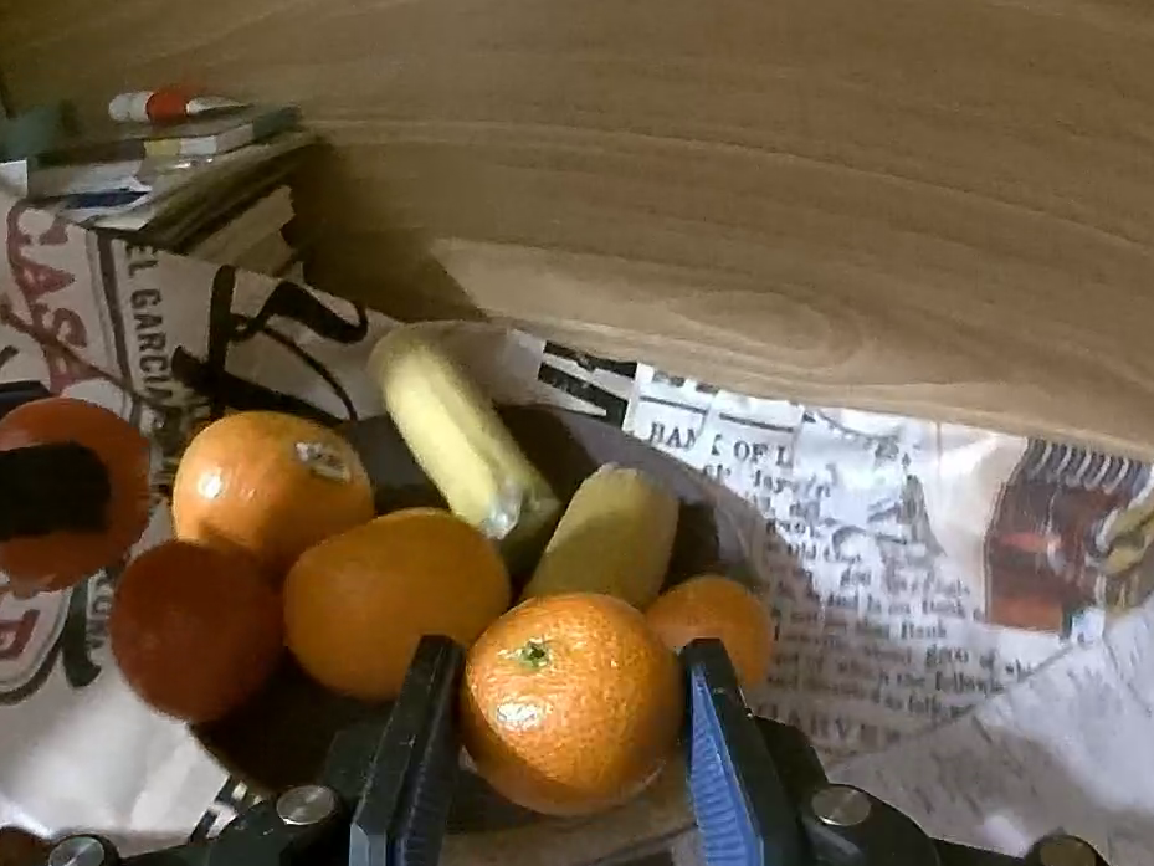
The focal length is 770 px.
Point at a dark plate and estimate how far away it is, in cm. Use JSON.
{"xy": [278, 737], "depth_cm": 19.1}
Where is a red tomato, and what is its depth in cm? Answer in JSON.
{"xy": [196, 619], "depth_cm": 17.5}
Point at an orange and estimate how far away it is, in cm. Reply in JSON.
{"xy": [569, 686], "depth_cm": 10.3}
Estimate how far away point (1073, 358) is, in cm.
24.8
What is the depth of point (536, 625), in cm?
11.1
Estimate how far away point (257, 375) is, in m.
0.300
